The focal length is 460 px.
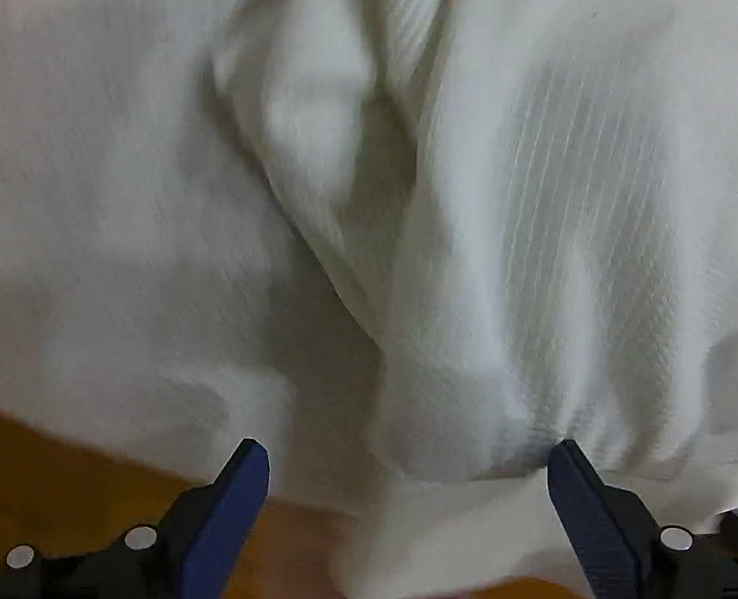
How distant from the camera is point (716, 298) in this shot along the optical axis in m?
0.10

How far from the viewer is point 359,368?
159 millimetres

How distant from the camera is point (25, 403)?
13.7 centimetres

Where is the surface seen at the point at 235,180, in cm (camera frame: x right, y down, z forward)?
(-4.4, -4.0, 14.3)

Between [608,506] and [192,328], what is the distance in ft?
0.44

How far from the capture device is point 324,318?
15.5 centimetres

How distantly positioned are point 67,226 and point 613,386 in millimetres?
175

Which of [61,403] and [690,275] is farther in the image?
[61,403]

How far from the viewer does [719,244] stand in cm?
9.7

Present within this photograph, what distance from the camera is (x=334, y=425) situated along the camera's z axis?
0.16m

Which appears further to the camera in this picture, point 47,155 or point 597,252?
point 47,155

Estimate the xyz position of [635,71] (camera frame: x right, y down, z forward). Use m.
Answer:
(0.059, -0.054, 0.082)

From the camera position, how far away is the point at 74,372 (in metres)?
0.14

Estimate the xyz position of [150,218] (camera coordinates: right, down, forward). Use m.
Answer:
(-0.073, -0.028, 0.140)

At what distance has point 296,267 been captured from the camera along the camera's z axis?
15.1cm

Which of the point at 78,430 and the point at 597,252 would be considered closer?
the point at 597,252

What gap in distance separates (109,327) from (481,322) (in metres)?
0.12

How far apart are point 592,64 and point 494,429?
0.09 m

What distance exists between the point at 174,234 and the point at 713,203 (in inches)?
6.40

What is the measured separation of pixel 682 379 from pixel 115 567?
0.13 metres

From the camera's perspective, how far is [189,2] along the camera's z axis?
0.425 ft
